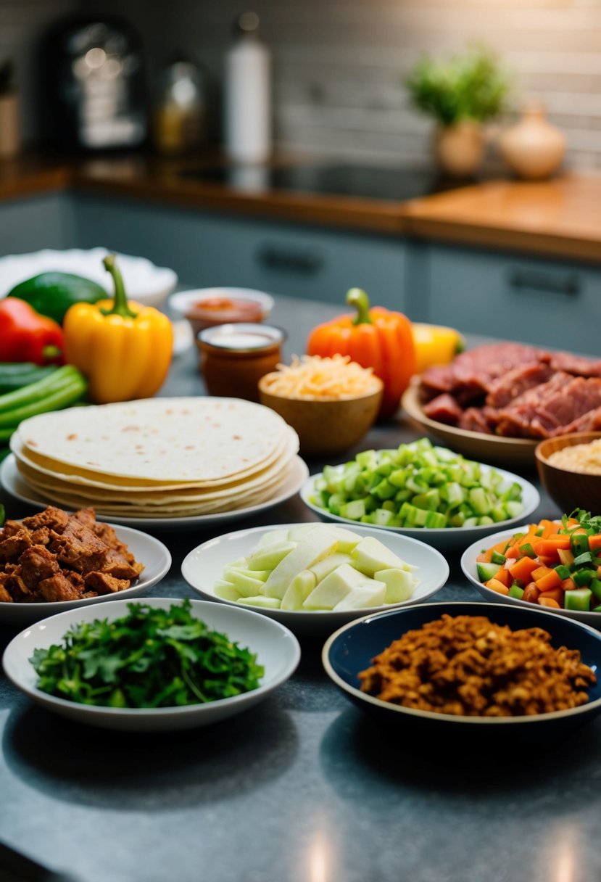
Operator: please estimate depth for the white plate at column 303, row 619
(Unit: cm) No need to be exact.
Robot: I'd estimate 117 cm.
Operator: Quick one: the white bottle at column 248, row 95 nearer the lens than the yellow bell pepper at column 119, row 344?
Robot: no
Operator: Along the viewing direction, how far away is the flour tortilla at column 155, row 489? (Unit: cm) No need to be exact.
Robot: It's 134 cm away.
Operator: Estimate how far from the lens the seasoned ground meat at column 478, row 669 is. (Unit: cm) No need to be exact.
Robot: The seasoned ground meat at column 478, row 669 sits about 108 cm away.
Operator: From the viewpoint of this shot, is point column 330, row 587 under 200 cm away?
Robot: yes
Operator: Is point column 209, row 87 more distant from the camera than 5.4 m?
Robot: no
